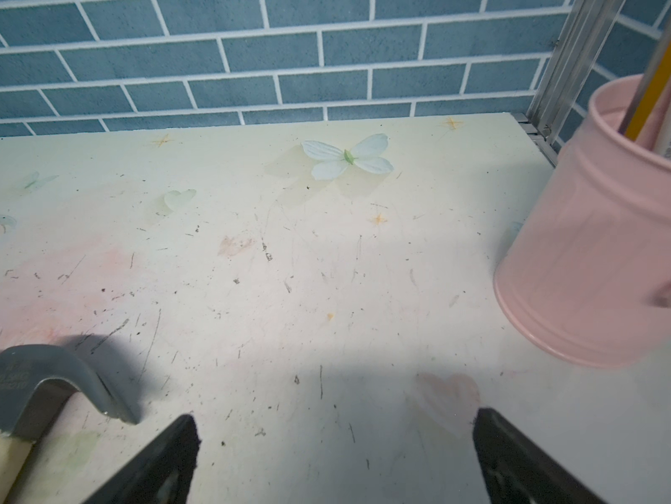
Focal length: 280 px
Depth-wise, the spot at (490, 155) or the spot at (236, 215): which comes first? spot at (236, 215)
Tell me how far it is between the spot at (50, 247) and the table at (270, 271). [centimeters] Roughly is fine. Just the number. 22
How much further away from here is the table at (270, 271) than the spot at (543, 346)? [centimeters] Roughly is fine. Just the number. 5
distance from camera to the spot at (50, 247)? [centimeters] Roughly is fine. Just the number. 26
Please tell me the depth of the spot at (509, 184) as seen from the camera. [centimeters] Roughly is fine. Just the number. 29
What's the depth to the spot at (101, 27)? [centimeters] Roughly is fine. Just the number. 36
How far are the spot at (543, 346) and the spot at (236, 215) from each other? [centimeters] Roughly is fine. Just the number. 26
